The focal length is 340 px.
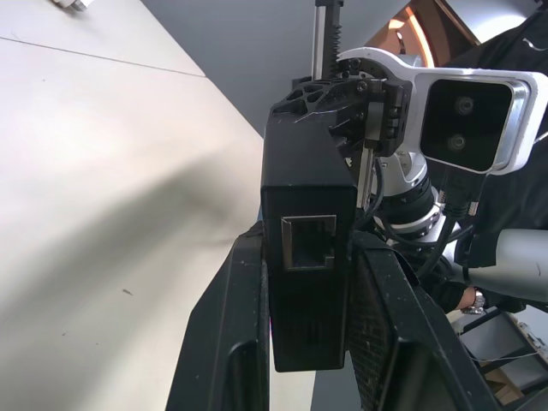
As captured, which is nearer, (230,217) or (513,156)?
(513,156)

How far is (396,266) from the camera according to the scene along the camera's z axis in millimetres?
73

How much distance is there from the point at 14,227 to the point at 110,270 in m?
0.057

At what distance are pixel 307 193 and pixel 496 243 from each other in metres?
0.328

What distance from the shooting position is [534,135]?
5.49 inches

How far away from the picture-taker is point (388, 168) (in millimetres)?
270

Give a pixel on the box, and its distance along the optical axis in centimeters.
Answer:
[308,249], 7.5 centimeters

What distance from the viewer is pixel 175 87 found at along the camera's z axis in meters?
0.490

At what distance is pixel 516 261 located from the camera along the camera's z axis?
0.306 meters

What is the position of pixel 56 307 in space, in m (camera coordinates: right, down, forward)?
(-0.112, 0.052, 0.173)

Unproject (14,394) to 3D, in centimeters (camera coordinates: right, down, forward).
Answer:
(-10.8, 7.8, 13.9)

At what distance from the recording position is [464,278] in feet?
1.088

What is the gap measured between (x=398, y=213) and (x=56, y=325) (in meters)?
0.257

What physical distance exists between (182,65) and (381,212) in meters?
0.461

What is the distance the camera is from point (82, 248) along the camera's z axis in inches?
8.17

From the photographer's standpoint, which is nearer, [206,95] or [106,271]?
[106,271]

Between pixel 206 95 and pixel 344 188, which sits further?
pixel 206 95

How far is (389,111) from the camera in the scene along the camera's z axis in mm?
152
